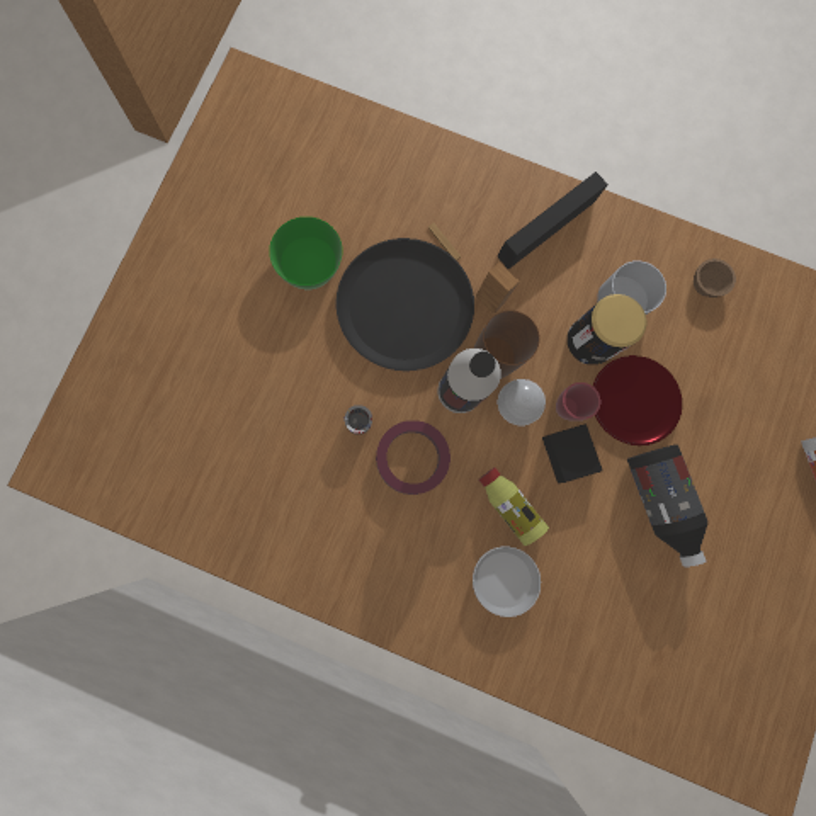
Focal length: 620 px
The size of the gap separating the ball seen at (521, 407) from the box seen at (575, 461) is 26 mm.
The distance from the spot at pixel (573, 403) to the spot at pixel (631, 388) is 91 mm.
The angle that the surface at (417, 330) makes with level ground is 0 deg.
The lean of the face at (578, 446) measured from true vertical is 90 deg.
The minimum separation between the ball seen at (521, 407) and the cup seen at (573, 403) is 18 mm.
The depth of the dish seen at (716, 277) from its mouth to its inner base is 20 mm.
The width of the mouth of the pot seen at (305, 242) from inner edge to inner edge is 105 mm.
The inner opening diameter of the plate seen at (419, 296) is 202 mm.
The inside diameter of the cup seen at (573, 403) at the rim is 47 mm.
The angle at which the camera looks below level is 79 deg.
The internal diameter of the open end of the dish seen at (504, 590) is 92 mm.
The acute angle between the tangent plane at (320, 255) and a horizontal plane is 0 deg.
